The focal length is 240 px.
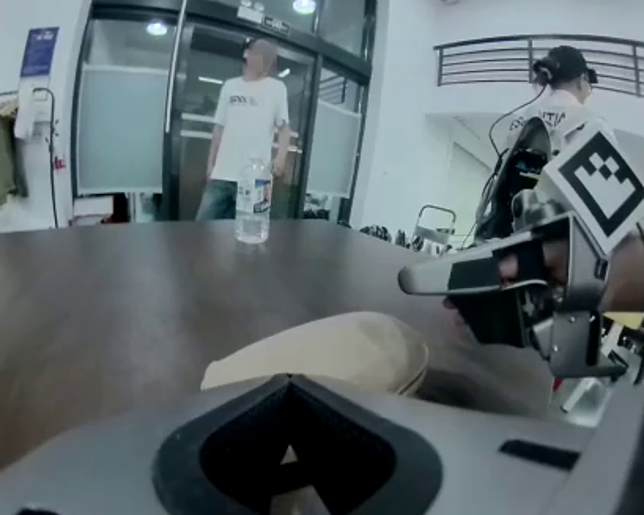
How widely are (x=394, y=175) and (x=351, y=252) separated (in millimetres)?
3315

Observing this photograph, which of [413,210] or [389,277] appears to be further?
[413,210]

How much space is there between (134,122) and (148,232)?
7.391 feet

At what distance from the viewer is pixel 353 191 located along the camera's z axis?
3517 mm

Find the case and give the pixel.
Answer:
(328, 351)

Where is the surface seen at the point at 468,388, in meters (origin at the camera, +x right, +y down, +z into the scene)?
(0.147, 0.127, 0.204)

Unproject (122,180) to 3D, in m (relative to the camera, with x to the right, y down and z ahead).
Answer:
(-1.980, -0.793, 1.818)

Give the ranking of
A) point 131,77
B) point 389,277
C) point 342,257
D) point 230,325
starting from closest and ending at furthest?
1. point 230,325
2. point 389,277
3. point 342,257
4. point 131,77

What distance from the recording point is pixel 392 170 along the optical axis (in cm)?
343.0

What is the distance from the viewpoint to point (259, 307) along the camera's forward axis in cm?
28.3

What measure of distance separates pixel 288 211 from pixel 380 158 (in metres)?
1.497

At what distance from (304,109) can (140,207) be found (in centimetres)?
227.0

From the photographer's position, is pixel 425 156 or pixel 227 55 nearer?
pixel 227 55

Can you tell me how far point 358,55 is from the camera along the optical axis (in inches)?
112.51

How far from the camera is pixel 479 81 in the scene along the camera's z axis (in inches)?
114.60

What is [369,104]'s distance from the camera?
306.5 centimetres

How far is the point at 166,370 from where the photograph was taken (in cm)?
15.9

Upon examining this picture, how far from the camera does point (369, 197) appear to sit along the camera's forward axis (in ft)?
10.896
